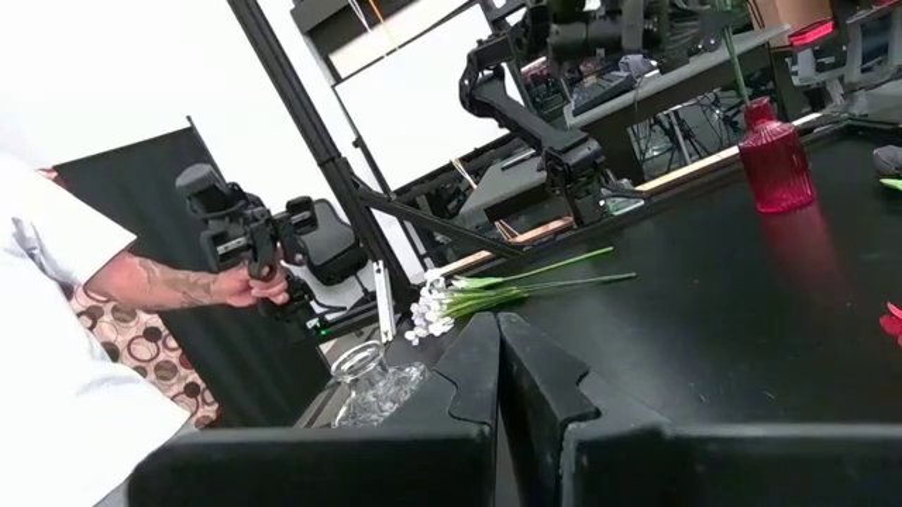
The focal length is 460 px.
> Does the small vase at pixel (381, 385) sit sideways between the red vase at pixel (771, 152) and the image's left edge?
Yes.
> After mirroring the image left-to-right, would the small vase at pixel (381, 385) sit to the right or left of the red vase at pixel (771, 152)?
Right.
